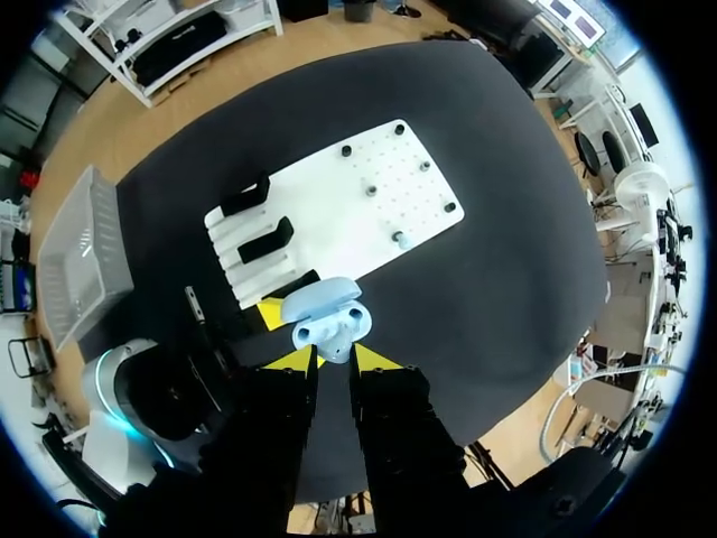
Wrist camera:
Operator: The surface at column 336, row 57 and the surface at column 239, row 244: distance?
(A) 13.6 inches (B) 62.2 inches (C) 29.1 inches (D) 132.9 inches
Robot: (A)
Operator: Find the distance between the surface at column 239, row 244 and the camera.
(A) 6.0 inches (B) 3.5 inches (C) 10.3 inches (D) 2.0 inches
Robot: (C)
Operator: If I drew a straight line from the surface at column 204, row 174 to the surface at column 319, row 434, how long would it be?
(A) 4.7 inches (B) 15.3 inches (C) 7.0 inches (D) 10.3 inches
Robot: (B)
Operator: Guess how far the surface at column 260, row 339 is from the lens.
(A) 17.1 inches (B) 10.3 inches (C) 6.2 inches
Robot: (B)
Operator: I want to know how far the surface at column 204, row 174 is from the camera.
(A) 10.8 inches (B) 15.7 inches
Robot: (A)
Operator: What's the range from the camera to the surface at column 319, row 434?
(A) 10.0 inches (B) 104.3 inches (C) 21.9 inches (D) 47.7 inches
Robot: (A)
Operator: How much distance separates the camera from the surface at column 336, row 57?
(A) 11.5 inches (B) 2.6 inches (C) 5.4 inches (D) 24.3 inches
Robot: (A)
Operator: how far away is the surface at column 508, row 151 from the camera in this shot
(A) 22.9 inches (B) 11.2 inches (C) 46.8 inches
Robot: (B)
